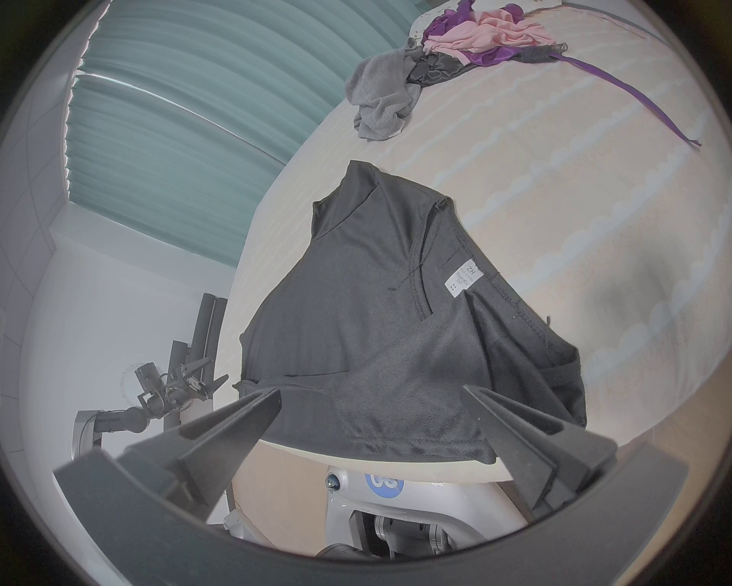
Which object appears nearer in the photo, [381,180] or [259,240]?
[381,180]

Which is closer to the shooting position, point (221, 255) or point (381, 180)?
point (381, 180)

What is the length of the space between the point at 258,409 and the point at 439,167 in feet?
0.925

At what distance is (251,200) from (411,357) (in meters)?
2.090

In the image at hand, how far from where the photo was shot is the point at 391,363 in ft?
0.586

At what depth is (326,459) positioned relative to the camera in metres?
0.199

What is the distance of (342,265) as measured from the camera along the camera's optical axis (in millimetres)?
275

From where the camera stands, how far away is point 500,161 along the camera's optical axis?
15.4 centimetres

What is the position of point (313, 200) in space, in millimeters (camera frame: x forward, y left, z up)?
(456, 129, 231)

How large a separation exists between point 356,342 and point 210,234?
253.8cm

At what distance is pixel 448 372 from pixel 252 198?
211.2 centimetres

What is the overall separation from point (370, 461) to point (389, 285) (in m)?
0.184

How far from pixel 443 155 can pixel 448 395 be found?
0.871 ft

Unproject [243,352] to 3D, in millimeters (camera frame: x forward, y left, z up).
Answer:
(494, 347, -168)

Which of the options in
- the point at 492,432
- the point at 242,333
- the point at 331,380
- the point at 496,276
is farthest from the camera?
the point at 242,333

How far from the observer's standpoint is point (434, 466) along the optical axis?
0.123 m

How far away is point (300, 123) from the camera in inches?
44.73

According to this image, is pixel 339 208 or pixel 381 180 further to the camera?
pixel 339 208

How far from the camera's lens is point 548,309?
10.5cm

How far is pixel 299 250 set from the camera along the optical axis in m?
0.409

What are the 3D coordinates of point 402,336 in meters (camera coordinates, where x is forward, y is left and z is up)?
(0.180, -0.034, -0.041)

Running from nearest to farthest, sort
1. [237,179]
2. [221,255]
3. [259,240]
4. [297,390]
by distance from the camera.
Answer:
[297,390] < [259,240] < [237,179] < [221,255]

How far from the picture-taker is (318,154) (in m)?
0.615
